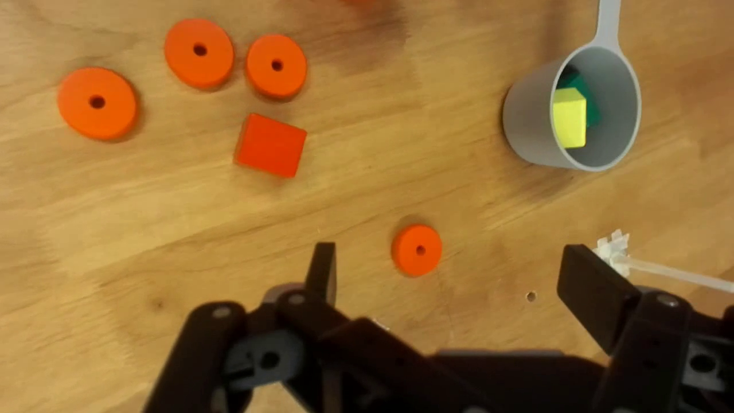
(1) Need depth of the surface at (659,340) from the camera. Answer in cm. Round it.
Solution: It's 9 cm away.
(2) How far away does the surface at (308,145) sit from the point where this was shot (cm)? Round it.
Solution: It's roughly 27 cm from the lens.
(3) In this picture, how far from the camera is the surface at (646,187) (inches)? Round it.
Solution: The camera is 16 in from the surface at (646,187).
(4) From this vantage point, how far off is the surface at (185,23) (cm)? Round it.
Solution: I'd say 23 cm.
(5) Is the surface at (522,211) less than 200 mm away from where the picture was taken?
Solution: No
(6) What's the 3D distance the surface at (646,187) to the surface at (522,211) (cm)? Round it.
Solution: roughly 15 cm
